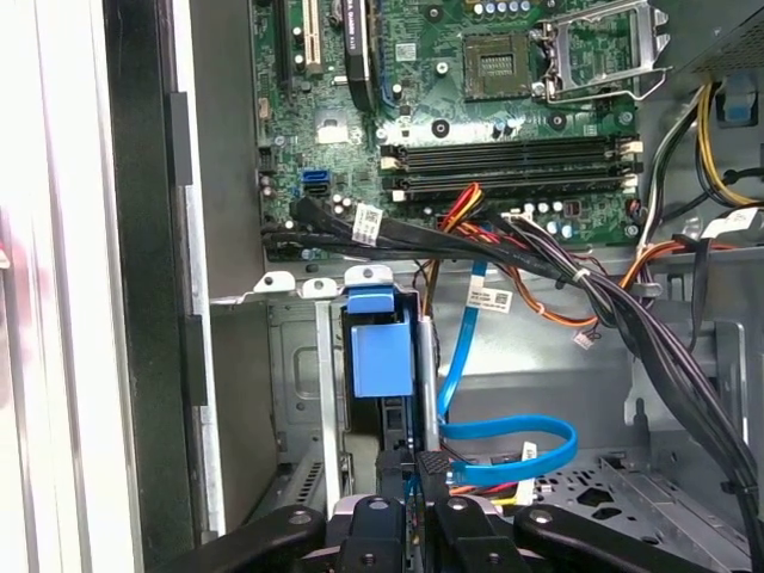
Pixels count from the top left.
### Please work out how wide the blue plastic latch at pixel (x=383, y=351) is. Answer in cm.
2.1

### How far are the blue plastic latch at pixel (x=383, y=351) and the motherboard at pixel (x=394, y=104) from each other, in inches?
7.8

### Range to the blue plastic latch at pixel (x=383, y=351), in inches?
6.7

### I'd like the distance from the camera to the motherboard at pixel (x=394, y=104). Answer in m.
0.307

